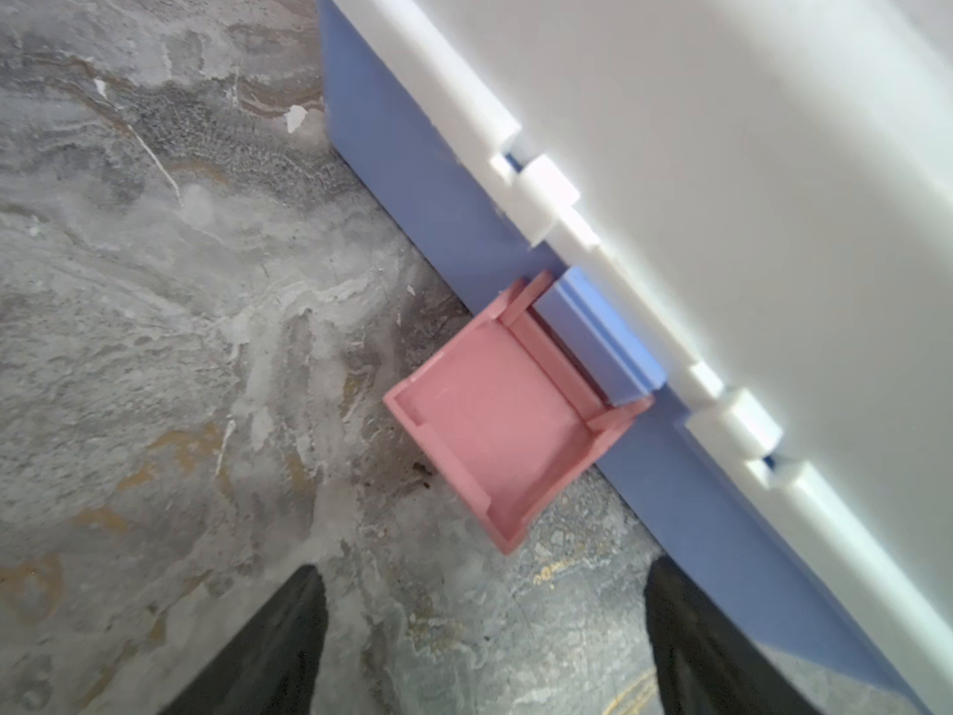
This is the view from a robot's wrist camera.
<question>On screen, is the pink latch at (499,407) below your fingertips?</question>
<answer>No</answer>
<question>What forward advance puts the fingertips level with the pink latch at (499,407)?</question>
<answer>Approx. 3.6 cm</answer>
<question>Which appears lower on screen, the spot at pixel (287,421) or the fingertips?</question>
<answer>The fingertips</answer>
